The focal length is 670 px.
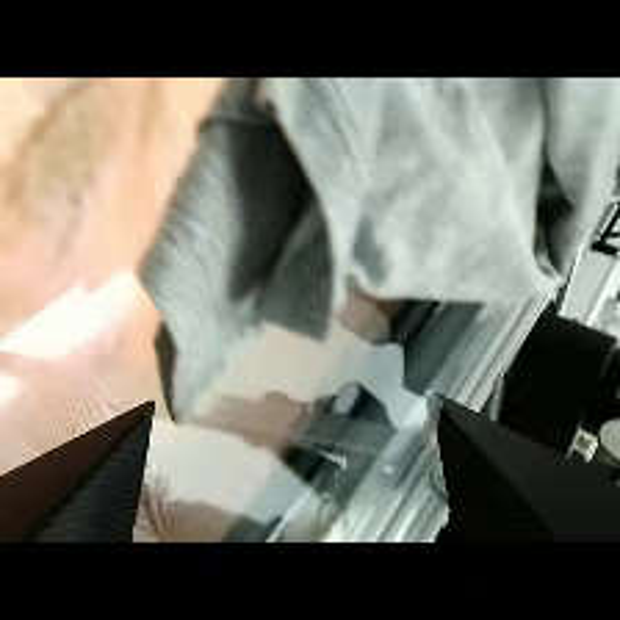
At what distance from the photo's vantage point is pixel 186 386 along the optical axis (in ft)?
0.84

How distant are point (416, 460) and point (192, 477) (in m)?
0.28

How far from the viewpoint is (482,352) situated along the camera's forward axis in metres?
0.57

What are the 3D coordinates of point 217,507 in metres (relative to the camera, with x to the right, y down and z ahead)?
(-0.034, 0.089, 0.316)

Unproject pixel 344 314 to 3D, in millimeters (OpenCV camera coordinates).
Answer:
(29, -4, 348)

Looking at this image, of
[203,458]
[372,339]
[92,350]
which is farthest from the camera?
[372,339]

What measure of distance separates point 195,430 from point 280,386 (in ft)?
0.20

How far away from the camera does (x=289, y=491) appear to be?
37.9 cm

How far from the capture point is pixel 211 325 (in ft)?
0.83

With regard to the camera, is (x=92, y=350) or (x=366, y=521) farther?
(x=366, y=521)

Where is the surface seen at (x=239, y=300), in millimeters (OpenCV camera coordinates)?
(-19, -8, 260)

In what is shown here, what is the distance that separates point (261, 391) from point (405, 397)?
17.5 centimetres

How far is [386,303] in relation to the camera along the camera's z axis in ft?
1.27

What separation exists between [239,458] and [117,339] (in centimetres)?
12.1

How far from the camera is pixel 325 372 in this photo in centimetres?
35.6

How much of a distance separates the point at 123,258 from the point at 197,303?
0.04 m

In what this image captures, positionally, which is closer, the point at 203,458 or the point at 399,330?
the point at 203,458

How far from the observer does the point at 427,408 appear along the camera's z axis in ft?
1.58

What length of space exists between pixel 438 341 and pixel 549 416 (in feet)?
0.67

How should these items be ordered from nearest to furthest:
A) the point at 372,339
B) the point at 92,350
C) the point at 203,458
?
the point at 92,350 → the point at 203,458 → the point at 372,339

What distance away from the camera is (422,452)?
1.715ft

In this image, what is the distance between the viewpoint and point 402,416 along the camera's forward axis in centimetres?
44.6

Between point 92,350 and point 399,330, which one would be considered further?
point 399,330
